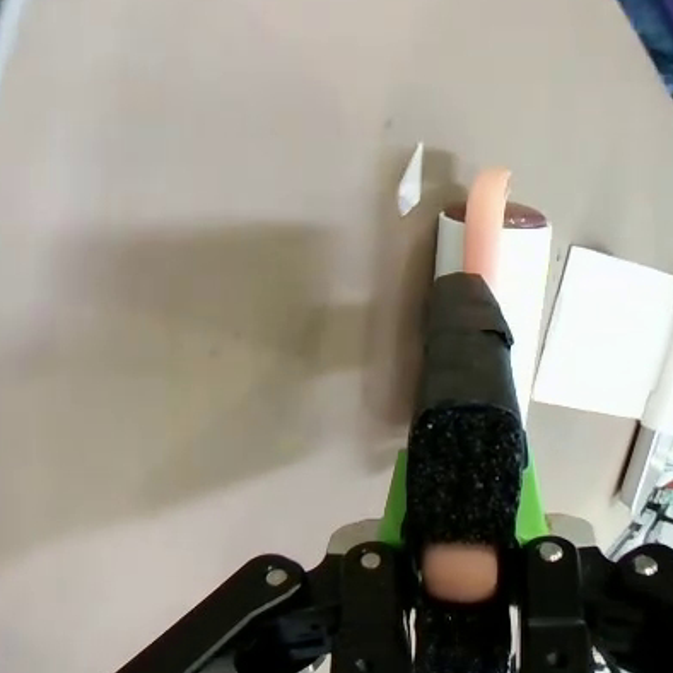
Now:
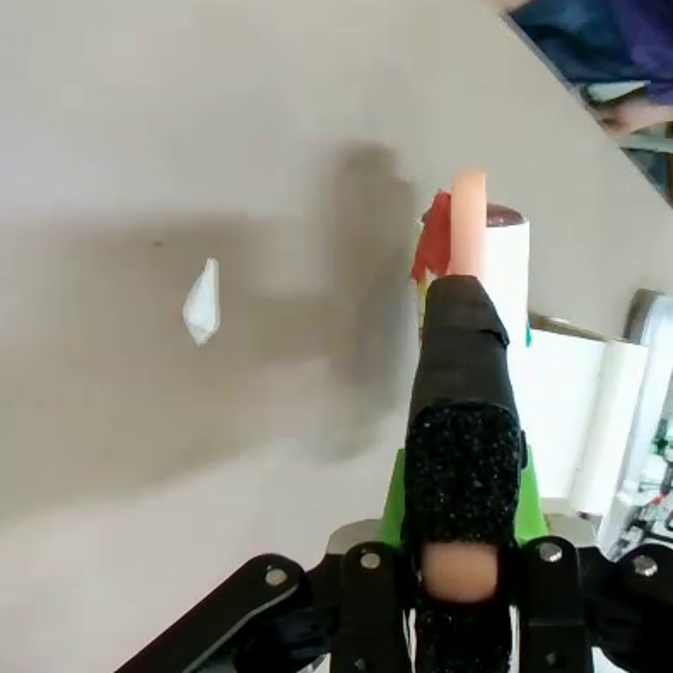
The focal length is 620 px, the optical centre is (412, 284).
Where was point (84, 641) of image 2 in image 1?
[263, 490]
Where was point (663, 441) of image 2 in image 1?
out of view
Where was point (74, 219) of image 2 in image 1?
[331, 89]
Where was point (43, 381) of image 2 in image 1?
[288, 224]
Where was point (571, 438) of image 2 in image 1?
[648, 361]
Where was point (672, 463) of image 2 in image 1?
out of view
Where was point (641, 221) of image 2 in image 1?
out of view
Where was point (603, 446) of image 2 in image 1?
out of view
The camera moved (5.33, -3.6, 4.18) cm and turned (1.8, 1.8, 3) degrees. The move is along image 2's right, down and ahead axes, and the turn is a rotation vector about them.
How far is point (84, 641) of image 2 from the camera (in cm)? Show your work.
Same point in image 1: (263, 490)
Lens distortion: too large to triangulate
Depth ≈ 16.1 cm
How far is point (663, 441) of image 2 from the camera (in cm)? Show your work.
Same point in image 1: out of view, so can't triangulate
Depth ≈ 223.5 cm
